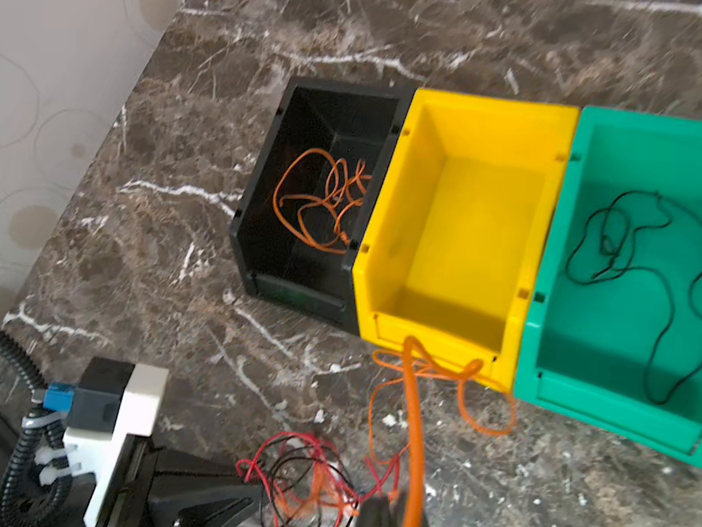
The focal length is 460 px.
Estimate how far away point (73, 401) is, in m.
0.257
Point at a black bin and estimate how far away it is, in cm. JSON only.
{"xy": [340, 117], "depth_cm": 41.8}
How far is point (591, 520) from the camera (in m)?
0.301
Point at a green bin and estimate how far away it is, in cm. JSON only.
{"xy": [648, 352], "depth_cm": 31.4}
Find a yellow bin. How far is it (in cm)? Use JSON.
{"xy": [444, 273], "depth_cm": 37.9}
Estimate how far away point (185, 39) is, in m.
0.586
